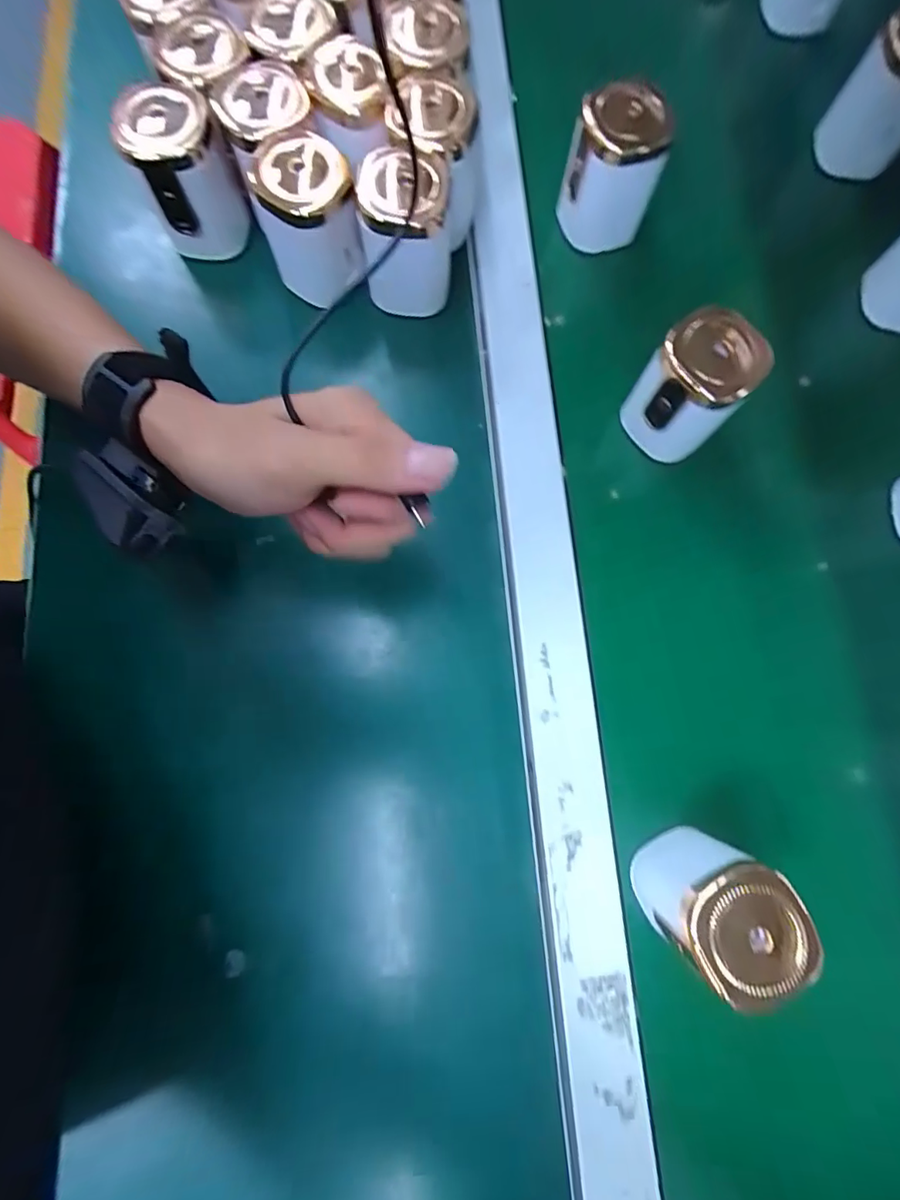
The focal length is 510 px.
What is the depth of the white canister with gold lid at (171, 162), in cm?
33.9
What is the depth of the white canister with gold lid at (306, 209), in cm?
33.2
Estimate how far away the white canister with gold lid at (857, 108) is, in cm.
36.8
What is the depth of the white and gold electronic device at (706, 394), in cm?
30.7
